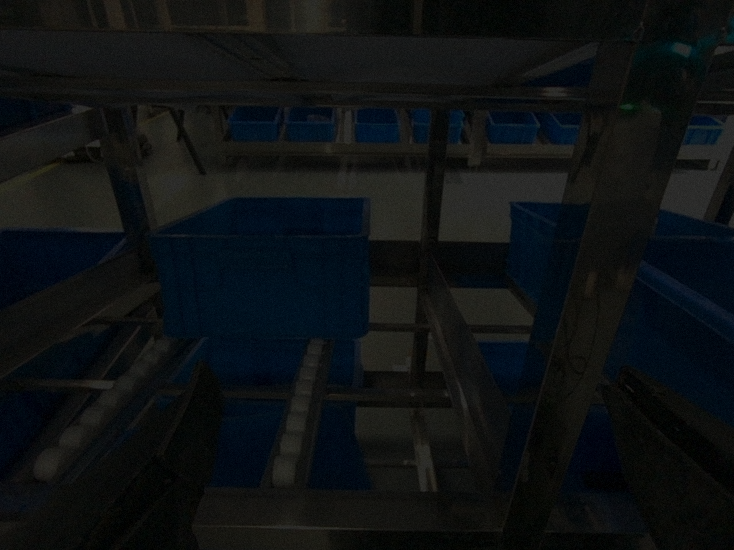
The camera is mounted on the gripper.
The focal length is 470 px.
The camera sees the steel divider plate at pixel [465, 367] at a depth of 0.658 meters.
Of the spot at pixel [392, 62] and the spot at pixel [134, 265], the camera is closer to the spot at pixel [392, 62].
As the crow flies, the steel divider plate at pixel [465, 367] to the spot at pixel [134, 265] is 0.785 meters.
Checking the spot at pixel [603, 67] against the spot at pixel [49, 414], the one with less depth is the spot at pixel [603, 67].
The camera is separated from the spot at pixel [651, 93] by 0.217 meters.
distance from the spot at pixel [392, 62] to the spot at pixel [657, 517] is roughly 0.330 meters
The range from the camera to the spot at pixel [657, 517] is 0.084 meters.
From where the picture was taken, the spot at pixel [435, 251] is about 1.084 meters away.
